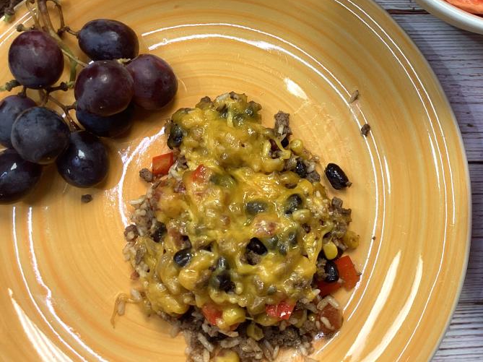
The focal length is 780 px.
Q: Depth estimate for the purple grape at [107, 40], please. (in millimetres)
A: The depth is 354 millimetres.
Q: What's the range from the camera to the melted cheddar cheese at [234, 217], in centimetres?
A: I'd say 33.8 centimetres.
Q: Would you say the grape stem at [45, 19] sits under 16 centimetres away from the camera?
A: no
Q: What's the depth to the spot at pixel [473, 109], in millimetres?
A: It's 397 millimetres away.
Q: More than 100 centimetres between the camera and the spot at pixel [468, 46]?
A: no
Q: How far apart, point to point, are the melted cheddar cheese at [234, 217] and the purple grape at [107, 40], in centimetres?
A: Close to 9.9 centimetres.
